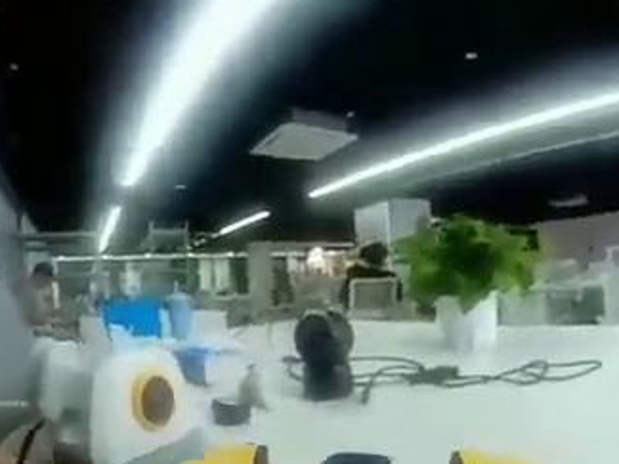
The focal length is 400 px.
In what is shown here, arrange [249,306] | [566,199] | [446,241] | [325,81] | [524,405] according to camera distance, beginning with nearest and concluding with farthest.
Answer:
1. [524,405]
2. [446,241]
3. [325,81]
4. [566,199]
5. [249,306]

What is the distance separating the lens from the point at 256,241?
5.538 meters

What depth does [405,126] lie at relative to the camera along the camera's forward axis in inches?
158.31

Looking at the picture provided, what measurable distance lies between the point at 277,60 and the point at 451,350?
2.708 meters

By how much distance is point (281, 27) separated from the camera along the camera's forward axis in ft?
8.391

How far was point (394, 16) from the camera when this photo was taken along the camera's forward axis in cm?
241.7

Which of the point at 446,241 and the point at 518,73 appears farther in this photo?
the point at 518,73

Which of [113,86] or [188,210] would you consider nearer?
[113,86]

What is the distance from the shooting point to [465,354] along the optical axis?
30.65 inches

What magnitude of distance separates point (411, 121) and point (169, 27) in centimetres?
252.2

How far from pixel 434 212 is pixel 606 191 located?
7.630ft

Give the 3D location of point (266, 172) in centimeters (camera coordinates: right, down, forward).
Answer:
(-56.4, -76.4, 518.3)

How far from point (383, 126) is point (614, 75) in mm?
2364

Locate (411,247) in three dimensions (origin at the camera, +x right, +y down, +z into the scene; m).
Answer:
(0.235, 0.035, 0.910)

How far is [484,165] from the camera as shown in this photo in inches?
173.73

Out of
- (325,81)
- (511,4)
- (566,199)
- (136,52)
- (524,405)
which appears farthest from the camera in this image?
(566,199)

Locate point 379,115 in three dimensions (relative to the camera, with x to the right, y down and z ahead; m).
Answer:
(0.661, -1.157, 3.834)

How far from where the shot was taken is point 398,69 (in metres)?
3.041

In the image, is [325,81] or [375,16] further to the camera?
[325,81]

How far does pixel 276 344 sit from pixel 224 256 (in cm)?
445.8

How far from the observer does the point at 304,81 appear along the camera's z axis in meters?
3.257

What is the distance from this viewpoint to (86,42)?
7.806ft

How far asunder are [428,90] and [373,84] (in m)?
0.502
